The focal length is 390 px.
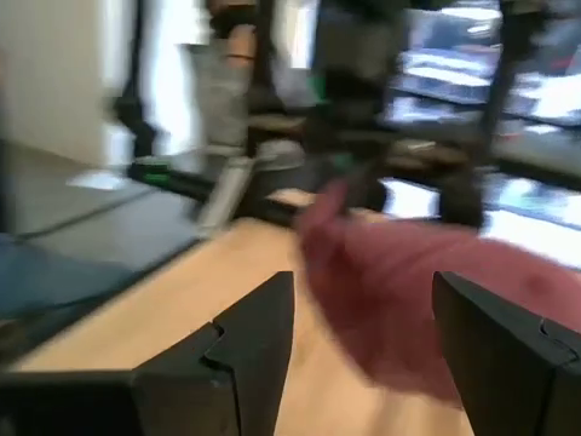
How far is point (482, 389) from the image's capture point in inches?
3.00

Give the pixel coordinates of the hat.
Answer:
(423, 304)

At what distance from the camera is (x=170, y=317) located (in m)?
0.465

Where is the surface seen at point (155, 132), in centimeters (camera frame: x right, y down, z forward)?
(-25.1, -16.1, 77.1)

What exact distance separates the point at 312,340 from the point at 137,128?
1.724ft

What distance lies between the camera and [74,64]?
286.0 cm

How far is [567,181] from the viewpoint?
2.940 ft

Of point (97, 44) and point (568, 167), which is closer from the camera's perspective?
point (568, 167)

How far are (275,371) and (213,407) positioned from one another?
0.034 m

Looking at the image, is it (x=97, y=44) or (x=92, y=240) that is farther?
(x=97, y=44)

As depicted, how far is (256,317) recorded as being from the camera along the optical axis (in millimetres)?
76

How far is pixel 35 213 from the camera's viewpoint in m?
2.423

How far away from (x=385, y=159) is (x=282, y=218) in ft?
1.459

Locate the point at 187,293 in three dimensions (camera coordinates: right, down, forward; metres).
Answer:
(-0.129, 0.095, 0.511)

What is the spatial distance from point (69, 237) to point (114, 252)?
0.281 m

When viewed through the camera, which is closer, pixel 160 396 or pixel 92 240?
pixel 160 396

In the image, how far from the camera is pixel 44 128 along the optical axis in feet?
10.522

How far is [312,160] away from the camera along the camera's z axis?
0.295 meters
